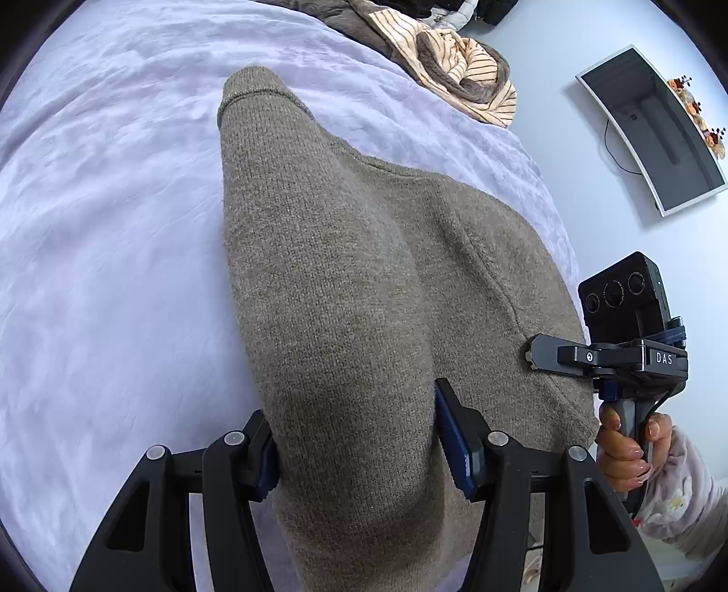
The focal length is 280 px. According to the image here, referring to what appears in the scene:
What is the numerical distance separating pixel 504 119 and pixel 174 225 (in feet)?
2.246

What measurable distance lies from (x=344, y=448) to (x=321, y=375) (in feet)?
0.077

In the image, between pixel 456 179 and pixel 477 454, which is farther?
pixel 456 179

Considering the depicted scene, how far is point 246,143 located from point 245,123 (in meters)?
0.012

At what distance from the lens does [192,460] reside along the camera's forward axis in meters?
0.068

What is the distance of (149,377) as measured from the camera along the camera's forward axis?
15.3 cm

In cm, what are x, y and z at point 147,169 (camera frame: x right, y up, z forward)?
(-19.9, 12.8, 17.4)

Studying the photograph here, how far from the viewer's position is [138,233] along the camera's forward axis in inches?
6.62

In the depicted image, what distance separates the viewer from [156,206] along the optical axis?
179 mm

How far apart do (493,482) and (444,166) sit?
0.379 meters

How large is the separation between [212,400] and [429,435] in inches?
6.05

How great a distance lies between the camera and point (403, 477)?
8.2 centimetres

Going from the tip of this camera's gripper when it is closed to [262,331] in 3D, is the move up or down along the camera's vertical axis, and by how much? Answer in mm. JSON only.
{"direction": "up", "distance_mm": 29}

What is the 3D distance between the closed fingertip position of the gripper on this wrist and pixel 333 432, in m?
0.054

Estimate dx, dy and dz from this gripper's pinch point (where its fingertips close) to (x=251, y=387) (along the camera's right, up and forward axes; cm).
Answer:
(-8.3, -2.1, 5.8)

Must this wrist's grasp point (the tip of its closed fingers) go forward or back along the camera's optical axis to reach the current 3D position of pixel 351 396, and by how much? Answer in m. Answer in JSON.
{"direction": "back", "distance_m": 0.052}

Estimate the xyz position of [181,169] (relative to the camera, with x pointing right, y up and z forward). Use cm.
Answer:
(-16.8, 12.9, 19.3)

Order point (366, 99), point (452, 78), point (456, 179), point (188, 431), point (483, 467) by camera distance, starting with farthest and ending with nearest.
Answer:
point (452, 78) > point (456, 179) > point (366, 99) > point (188, 431) > point (483, 467)

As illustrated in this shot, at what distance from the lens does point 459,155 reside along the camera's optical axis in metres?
0.378

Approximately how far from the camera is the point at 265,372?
0.080 meters

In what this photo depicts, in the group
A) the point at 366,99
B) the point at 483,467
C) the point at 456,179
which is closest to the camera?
the point at 483,467

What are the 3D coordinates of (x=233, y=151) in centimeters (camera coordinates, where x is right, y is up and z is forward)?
(-5.3, 6.4, 9.1)

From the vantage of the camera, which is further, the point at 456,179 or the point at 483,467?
the point at 456,179

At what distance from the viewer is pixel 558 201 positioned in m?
0.910

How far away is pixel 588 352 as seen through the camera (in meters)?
0.134

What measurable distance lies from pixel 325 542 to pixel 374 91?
17.95 inches

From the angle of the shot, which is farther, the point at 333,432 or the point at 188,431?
the point at 188,431
